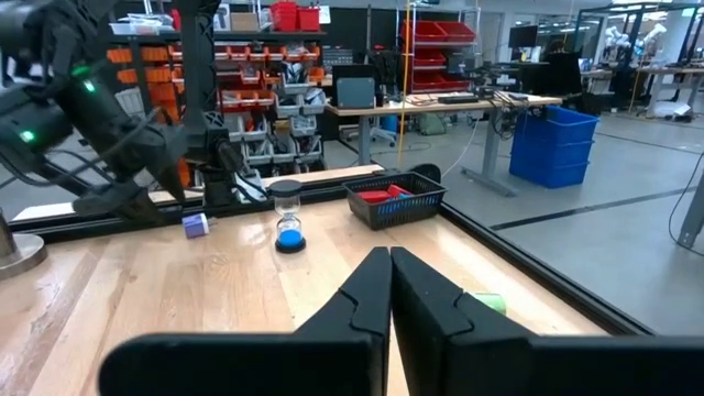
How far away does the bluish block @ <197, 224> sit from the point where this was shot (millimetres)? 558 millimetres
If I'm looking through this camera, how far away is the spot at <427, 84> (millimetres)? 4416 millimetres
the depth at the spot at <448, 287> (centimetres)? 7.6 centimetres
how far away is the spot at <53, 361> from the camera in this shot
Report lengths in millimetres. 340 millimetres
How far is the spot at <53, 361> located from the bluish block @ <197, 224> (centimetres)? 25.1 centimetres
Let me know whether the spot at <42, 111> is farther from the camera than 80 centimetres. No
